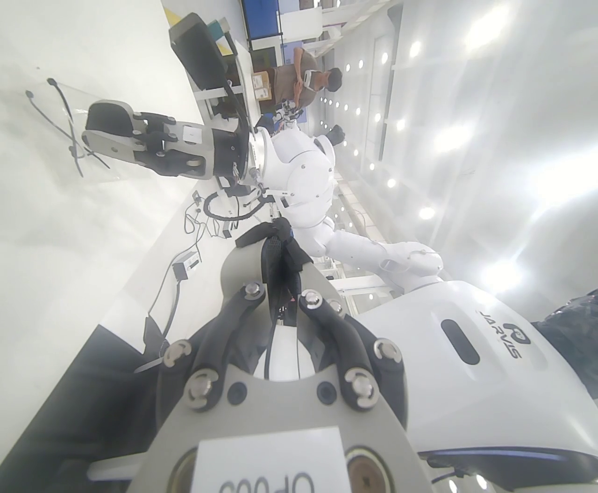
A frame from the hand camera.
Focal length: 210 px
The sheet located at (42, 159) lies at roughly 213mm from the camera.
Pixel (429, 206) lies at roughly 4178mm from the camera.
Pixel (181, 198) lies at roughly 461mm from the camera.
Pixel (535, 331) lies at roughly 321mm from the camera.
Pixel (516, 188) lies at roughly 2844mm from the camera.
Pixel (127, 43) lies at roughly 357mm from the camera.
